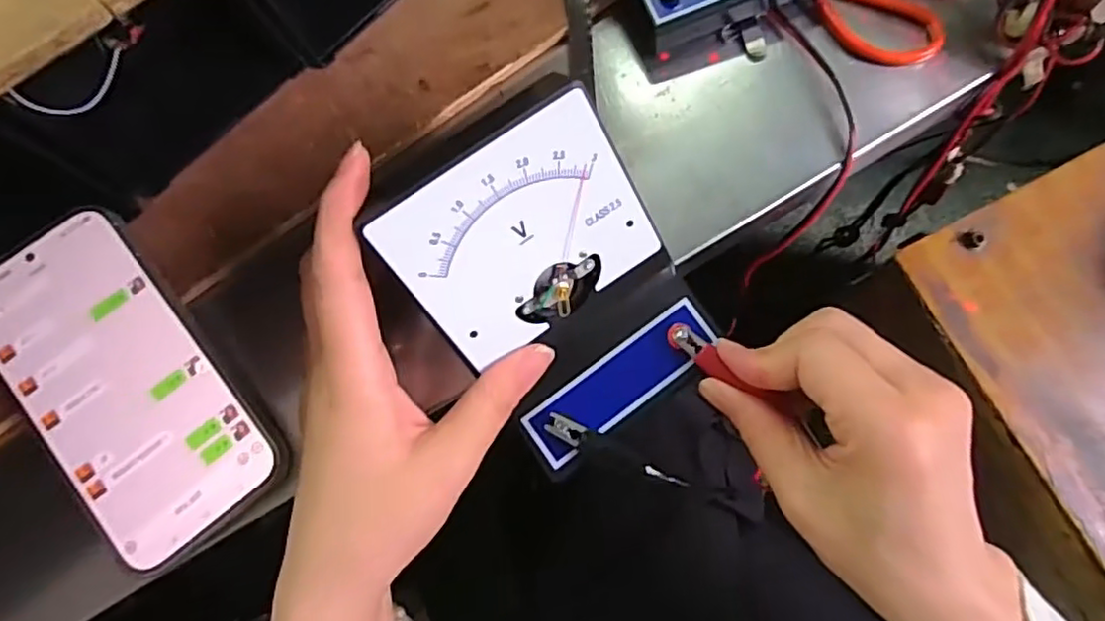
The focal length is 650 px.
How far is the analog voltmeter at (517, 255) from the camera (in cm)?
25.2
